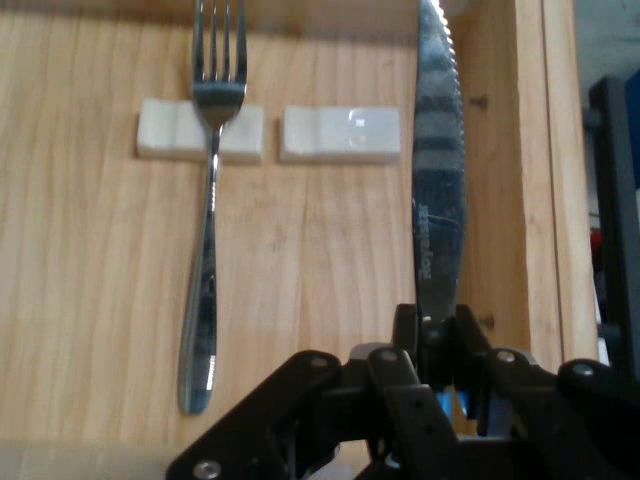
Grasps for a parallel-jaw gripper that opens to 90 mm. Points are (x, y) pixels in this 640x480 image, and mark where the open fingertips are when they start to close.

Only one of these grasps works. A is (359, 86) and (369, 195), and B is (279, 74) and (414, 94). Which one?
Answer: A

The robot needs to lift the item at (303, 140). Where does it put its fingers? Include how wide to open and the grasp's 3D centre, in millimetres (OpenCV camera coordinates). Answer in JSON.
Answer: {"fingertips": [[337, 100], [338, 180]], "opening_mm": 55, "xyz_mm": [11, -63, 385]}

